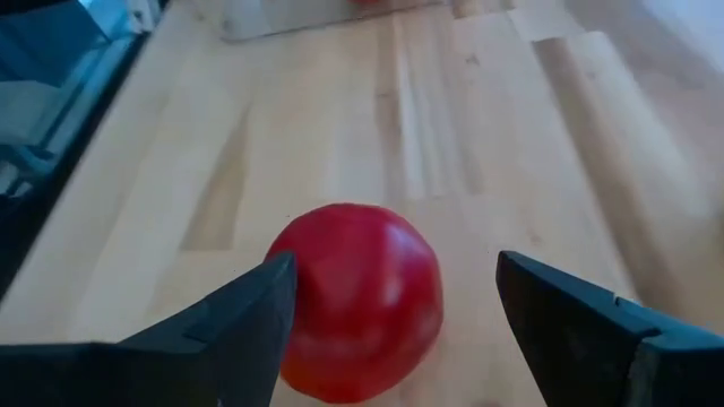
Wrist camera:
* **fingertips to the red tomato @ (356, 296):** 1.6 cm
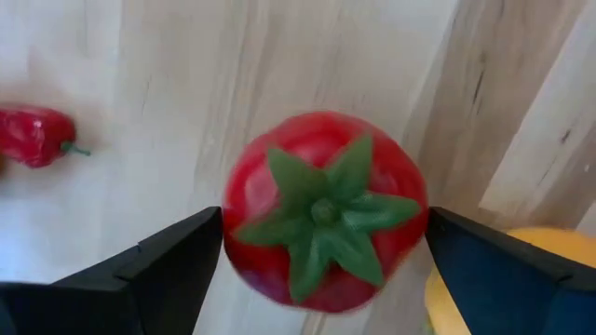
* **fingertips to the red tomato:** 3.7 cm
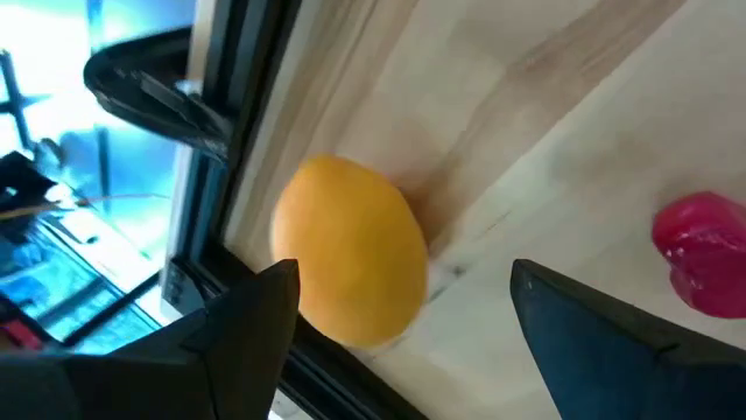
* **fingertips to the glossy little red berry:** 7.3 cm
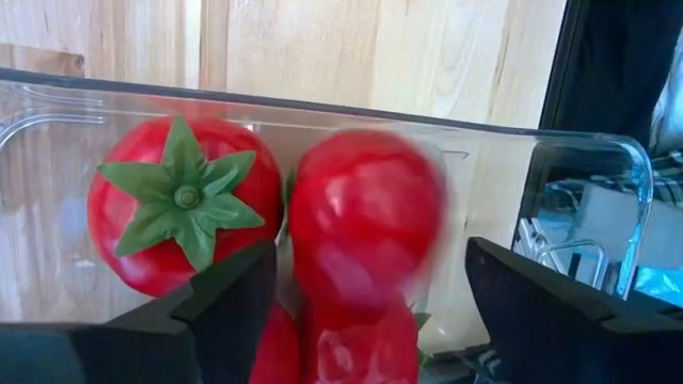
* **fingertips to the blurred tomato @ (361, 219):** 1.8 cm
